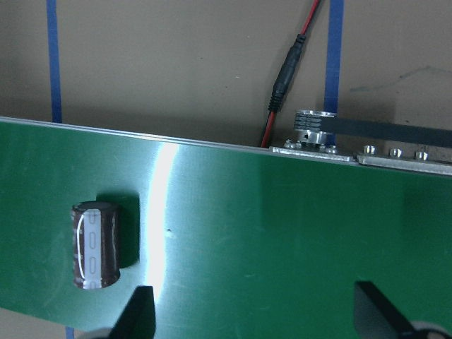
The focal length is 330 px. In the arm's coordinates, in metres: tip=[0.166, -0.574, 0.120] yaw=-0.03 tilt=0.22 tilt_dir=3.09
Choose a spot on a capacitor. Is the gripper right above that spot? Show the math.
Capacitor: at (94, 218)
Spot straight below the gripper: (263, 255)
Error right in the image ≈ -0.107 m
Error up in the image ≈ 0.024 m
Image right, in the arm's axes = (cos(yaw), sin(yaw)) = (cos(-0.03), sin(-0.03)) = (1.000, -0.030)
Image up, in the arm's axes = (-sin(yaw), cos(yaw)) = (0.030, 1.000)
Move = error right × image right + error up × image up = -0.107 × (1.000, -0.030) + 0.024 × (0.030, 1.000) = (-0.106, 0.027) m
Target = tip + move = (0.166, -0.574) + (-0.106, 0.027) = (0.060, -0.547) m
Length of the move = √((-0.106)² + 0.027²) = 0.109 m
Lined up (within 0.02 m)? 0.109 ≥ 0.02, so no
